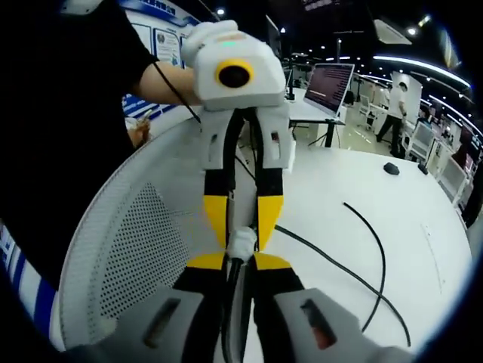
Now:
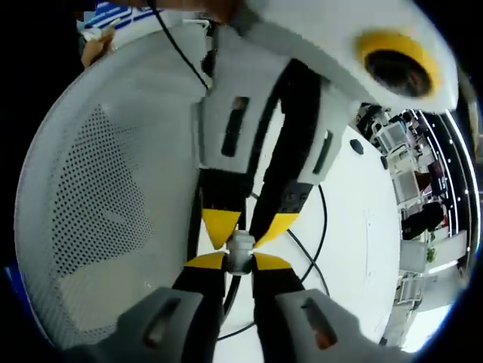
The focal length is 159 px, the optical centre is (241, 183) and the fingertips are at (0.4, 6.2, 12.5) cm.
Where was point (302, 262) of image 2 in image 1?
[367, 298]
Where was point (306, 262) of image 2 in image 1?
[373, 296]
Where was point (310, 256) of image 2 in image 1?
[375, 290]
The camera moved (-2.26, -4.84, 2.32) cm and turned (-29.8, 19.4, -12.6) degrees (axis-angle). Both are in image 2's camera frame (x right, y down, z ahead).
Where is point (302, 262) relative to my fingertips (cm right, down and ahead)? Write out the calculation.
Match in image 1: (367, 298)
Lens distortion: too large to triangulate
Estimated depth: about 29.9 cm
Right of the camera: about 13.4 cm
Down from the camera: about 17.4 cm
Offset = (right, down, depth) - fingertips = (13.4, 17.4, 29.9) - (0.4, 6.2, 12.5) = (13.0, 11.2, 17.4) cm
Would the fingertips close on that exact spot? no
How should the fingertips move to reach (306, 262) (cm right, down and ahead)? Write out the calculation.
Match in image 1: (373, 296)
Lens distortion: too large to triangulate
Estimated depth: about 30.3 cm
Right of the camera: about 14.7 cm
Down from the camera: about 17.6 cm
Offset = (right, down, depth) - fingertips = (14.7, 17.6, 30.3) - (0.4, 6.2, 12.5) = (14.3, 11.4, 17.8) cm
Would the fingertips close on that exact spot? no
